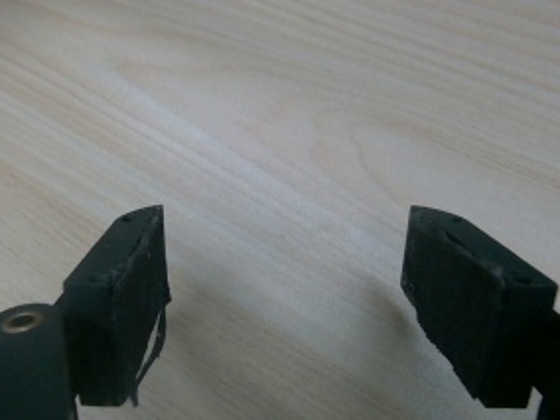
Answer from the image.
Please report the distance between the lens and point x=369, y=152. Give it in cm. 13.9
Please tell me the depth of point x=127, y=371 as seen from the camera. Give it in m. 0.068
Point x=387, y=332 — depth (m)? 0.111
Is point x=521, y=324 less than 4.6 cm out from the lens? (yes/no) no
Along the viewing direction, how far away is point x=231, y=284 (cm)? 11.5
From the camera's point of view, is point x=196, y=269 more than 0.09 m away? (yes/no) yes
